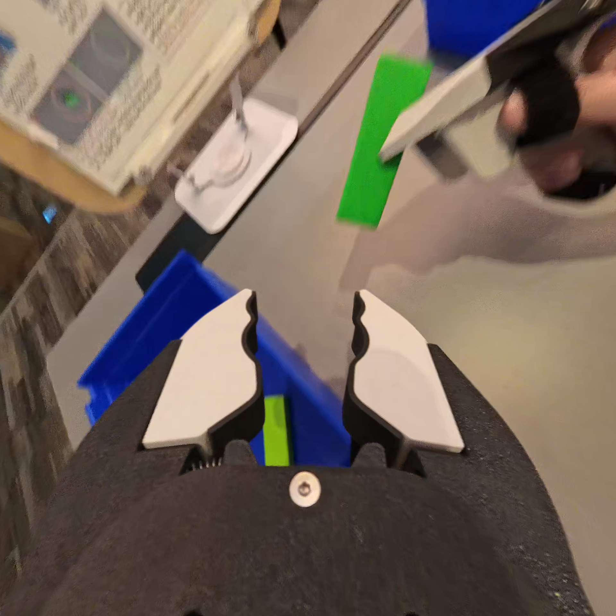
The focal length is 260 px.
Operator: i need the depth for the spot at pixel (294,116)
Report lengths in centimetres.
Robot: 41.8
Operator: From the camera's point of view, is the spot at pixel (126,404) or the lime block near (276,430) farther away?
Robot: lime block near (276,430)
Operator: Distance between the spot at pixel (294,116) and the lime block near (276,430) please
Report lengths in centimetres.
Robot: 46.6
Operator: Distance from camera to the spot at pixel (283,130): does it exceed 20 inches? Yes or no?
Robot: no
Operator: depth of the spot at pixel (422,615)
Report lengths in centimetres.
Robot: 3.7
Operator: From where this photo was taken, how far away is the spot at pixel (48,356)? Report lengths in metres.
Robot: 0.530
